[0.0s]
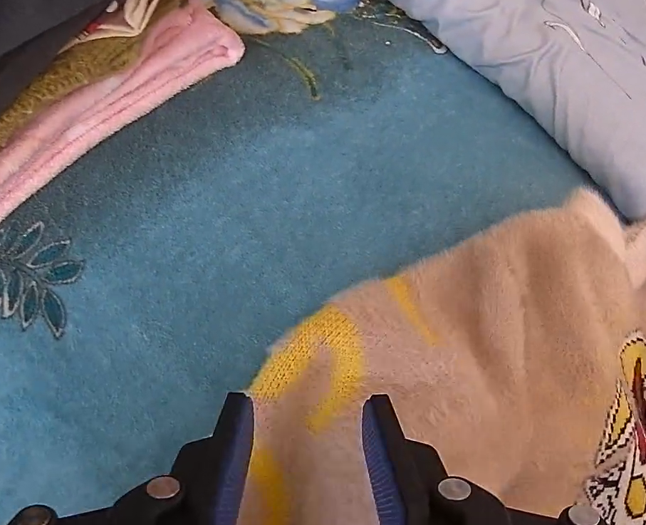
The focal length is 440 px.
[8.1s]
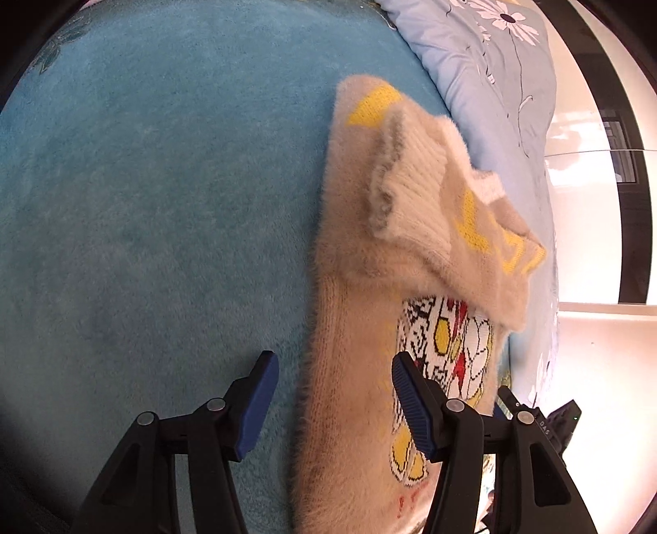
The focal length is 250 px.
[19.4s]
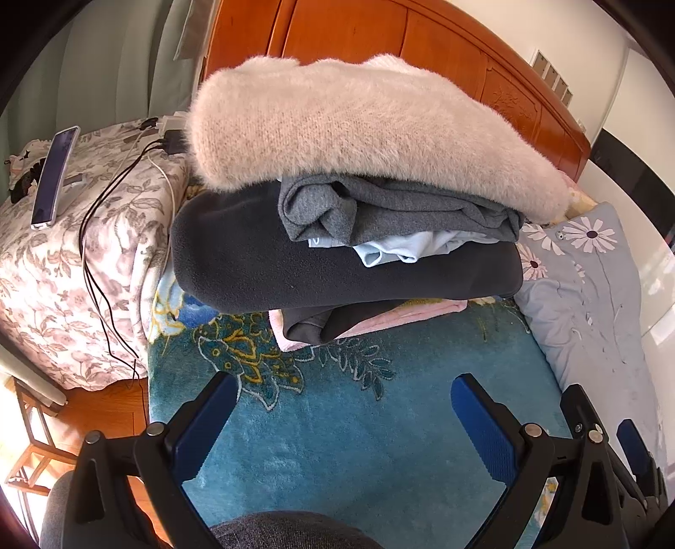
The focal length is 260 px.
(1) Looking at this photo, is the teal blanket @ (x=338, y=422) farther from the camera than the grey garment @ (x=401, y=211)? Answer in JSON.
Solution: {"value": true}
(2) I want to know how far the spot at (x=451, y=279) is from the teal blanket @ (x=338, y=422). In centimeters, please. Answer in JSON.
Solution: {"value_cm": 17.9}
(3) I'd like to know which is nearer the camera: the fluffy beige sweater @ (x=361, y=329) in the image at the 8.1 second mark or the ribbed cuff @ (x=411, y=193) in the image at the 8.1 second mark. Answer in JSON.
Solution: {"value": "ribbed cuff"}
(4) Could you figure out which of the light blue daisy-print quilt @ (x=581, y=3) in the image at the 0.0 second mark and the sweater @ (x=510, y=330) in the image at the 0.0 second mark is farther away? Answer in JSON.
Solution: {"value": "light blue daisy-print quilt"}
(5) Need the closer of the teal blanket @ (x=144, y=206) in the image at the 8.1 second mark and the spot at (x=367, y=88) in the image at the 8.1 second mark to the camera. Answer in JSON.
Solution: {"value": "teal blanket @ (x=144, y=206) in the image at the 8.1 second mark"}
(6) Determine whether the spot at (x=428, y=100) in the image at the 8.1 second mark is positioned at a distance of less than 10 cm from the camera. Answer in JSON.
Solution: {"value": false}
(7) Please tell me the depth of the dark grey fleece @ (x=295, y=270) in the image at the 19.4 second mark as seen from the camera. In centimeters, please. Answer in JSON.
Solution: {"value_cm": 16.3}
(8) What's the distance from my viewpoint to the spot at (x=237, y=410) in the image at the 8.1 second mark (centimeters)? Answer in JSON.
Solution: {"value_cm": 7.2}
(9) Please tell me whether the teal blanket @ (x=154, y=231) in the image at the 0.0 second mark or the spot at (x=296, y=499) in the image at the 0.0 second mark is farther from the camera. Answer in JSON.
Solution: {"value": "teal blanket @ (x=154, y=231) in the image at the 0.0 second mark"}
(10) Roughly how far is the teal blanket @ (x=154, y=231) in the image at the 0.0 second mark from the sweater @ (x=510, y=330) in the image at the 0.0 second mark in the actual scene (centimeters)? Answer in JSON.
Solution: {"value_cm": 20.5}
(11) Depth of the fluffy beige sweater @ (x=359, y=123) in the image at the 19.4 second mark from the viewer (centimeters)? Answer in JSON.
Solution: {"value_cm": 10.5}
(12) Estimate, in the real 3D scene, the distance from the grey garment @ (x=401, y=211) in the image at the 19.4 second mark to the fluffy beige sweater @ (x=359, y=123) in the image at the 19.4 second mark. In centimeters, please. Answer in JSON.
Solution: {"value_cm": 6.9}
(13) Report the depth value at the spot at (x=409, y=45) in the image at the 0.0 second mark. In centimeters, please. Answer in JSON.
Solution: {"value_cm": 37.6}
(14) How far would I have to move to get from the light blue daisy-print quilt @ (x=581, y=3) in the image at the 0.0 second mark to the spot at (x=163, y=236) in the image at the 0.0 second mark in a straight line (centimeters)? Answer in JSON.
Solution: {"value_cm": 62.7}
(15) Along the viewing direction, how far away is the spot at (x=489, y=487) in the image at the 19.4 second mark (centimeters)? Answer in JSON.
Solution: {"value_cm": 22.3}
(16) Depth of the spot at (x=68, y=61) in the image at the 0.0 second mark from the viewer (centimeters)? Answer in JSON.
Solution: {"value_cm": 19.3}
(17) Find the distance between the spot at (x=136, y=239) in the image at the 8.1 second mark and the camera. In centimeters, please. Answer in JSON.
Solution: {"value_cm": 8.5}
